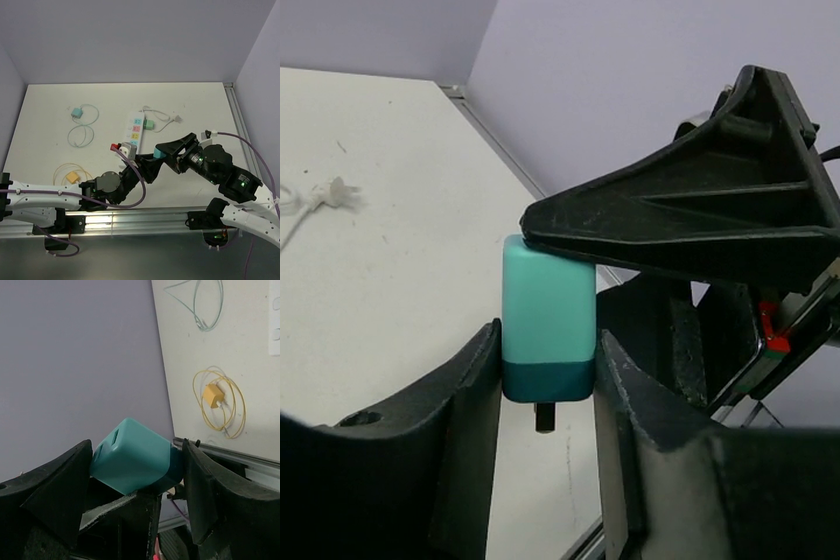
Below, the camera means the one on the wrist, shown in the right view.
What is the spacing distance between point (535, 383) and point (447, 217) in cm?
50.3

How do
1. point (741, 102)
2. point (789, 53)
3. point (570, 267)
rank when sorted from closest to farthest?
1. point (570, 267)
2. point (741, 102)
3. point (789, 53)

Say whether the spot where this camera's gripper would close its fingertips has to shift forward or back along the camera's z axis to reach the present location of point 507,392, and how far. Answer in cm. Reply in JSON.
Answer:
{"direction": "back", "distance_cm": 2.2}

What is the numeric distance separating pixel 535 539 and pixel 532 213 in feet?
1.171

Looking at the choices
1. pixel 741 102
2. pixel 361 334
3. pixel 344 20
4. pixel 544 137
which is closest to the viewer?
pixel 741 102

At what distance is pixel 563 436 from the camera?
46.6cm

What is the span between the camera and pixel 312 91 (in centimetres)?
62.8

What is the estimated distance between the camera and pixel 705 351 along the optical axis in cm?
18.2

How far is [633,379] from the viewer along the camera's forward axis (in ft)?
0.323

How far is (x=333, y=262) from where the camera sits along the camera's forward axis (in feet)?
1.543

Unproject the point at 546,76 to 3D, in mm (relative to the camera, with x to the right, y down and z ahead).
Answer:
(-21, -329, 738)

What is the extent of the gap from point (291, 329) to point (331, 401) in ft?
0.257

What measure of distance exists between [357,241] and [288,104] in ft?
0.779

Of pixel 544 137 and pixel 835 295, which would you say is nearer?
pixel 835 295

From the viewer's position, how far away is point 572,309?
0.124m

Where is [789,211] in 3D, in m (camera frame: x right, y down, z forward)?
(0.065, -0.019, 0.127)

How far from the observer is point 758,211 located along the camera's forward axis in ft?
0.418

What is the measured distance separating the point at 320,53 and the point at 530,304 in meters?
0.700

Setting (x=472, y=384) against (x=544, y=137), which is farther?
(x=544, y=137)

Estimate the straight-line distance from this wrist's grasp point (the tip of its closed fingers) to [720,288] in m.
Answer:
0.074

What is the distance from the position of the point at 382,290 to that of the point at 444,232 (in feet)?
0.416

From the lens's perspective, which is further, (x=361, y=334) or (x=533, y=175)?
(x=533, y=175)

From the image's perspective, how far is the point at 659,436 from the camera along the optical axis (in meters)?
0.067

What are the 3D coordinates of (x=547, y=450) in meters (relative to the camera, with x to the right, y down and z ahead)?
(-0.012, 0.167, 0.446)

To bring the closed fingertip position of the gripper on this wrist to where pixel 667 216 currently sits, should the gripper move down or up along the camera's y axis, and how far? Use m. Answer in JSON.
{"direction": "up", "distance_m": 0.036}

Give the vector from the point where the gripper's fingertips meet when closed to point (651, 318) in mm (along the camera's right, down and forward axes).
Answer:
(41, -3, 41)

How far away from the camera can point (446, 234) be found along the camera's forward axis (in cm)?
57.6
